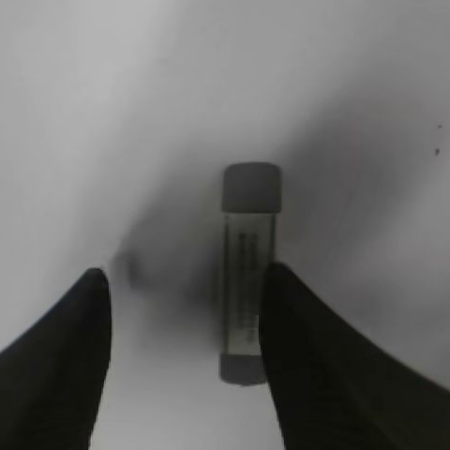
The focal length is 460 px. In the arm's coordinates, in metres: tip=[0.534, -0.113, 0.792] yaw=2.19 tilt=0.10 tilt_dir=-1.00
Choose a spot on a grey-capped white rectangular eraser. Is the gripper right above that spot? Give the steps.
Grey-capped white rectangular eraser: at (248, 273)
Going straight down, the gripper lands at: (188, 301)
Offset right in the image ≈ 0.016 m
Offset up in the image ≈ 0.010 m
Image right, in the arm's axes = (cos(yaw), sin(yaw)) = (cos(2.19), sin(2.19)) = (-0.580, 0.814)
Image up, in the arm's axes = (-sin(yaw), cos(yaw)) = (-0.814, -0.580)
Move = offset right × image right + offset up × image up = 0.016 × (-0.580, 0.814) + 0.010 × (-0.814, -0.580) = (-0.017, 0.007) m
Target = tip + move = (0.534, -0.113) + (-0.017, 0.007) = (0.517, -0.106) m
Length of the move = √((-0.017)² + 0.007²) = 0.018 m
Lined up (within 0.02 m)? 0.018 < 0.02, so yes
